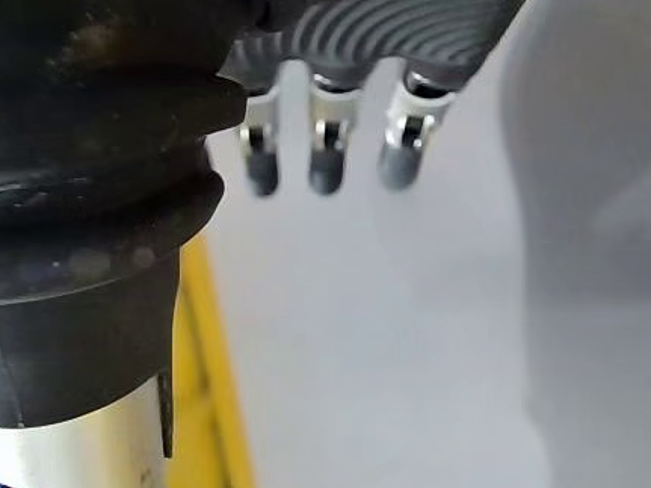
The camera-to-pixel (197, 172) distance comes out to 7.1cm.
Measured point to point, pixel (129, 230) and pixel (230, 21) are 3.2cm apart.
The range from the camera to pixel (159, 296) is 7.4cm.
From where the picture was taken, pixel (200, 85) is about 6.0cm away.
